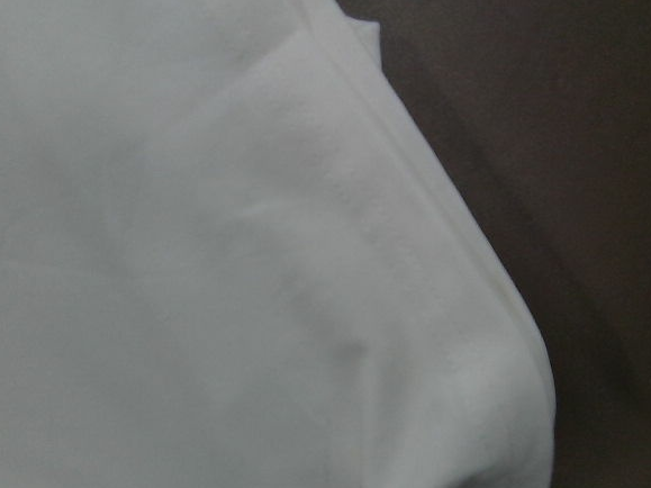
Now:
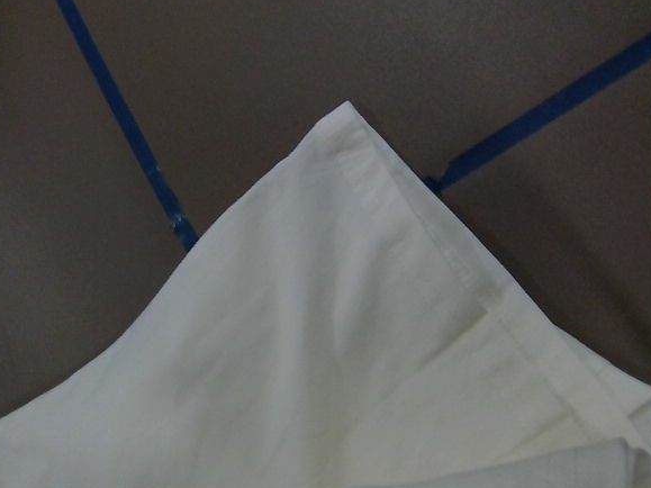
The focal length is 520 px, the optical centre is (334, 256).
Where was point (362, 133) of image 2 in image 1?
out of view
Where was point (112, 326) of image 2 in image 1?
out of view
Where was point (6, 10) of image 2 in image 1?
out of view
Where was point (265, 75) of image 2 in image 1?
out of view
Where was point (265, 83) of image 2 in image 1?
out of view
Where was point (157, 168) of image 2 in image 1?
out of view
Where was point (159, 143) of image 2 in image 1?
out of view
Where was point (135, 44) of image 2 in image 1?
out of view
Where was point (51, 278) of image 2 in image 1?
out of view
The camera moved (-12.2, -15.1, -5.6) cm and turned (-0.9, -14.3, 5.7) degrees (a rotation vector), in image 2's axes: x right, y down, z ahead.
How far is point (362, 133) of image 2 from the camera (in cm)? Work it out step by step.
In image 1: out of view, so can't triangulate
Depth: about 25.4 cm
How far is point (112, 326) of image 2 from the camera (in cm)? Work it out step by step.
In image 1: out of view, so can't triangulate
Depth: about 29.4 cm
